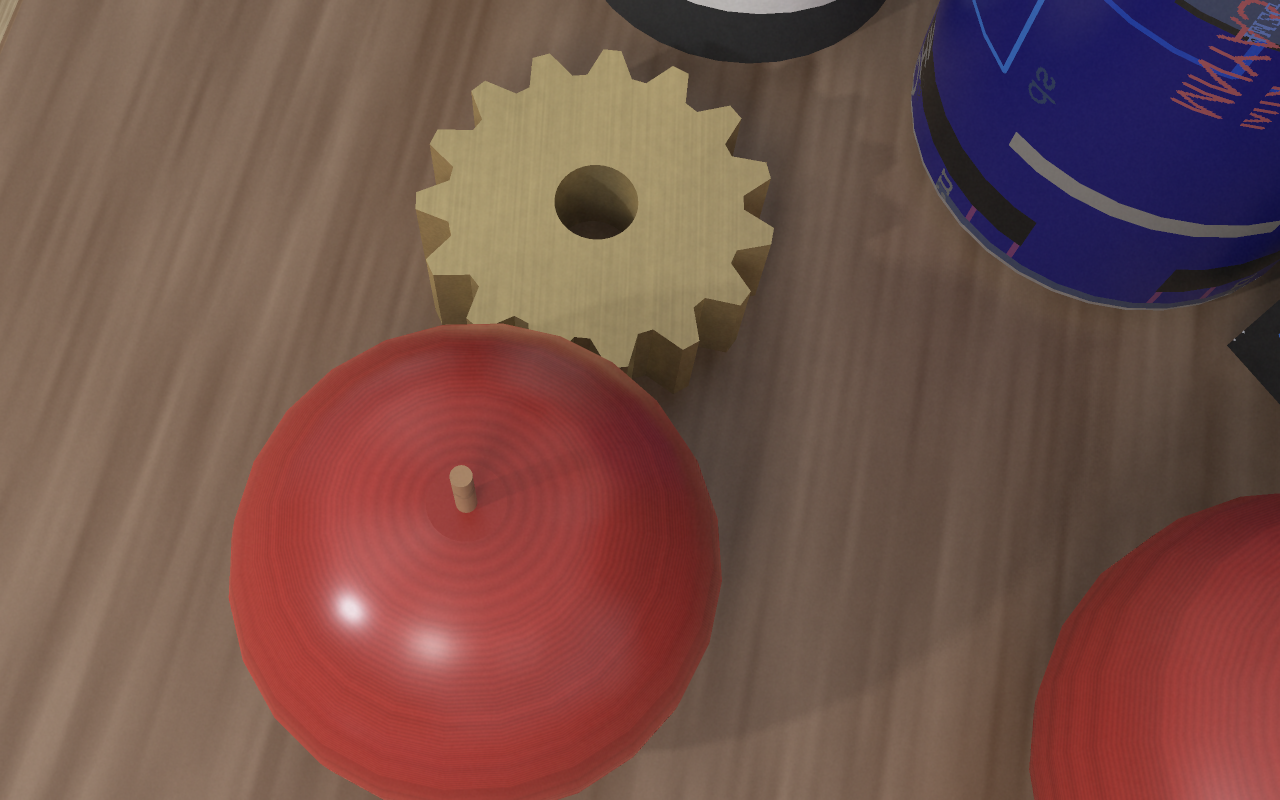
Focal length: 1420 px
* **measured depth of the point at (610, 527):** 16.8 cm
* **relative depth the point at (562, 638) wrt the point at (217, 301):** -7.2 cm
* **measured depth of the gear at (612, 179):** 23.0 cm
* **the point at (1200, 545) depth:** 17.8 cm
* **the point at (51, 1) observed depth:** 25.4 cm
